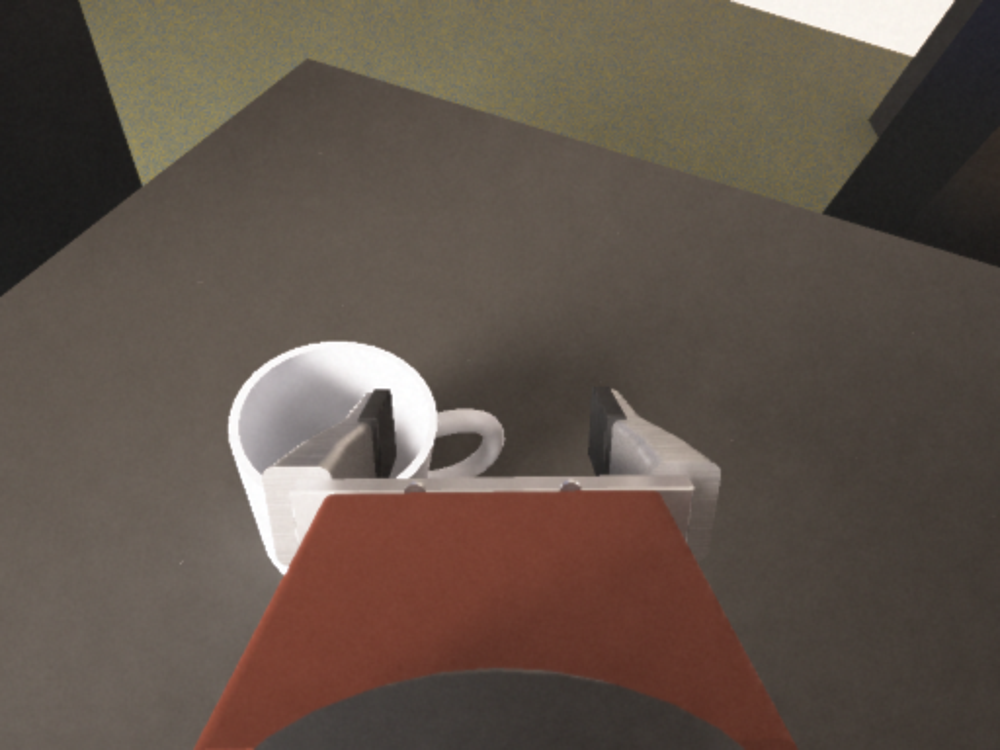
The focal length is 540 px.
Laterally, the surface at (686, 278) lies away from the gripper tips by 6.4 in to the right.
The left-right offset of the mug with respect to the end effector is 3.0 in to the left.
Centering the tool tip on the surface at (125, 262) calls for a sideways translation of 9.1 in to the left.
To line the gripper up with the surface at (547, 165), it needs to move 2.2 in to the right.
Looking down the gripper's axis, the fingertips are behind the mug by 2.7 in.
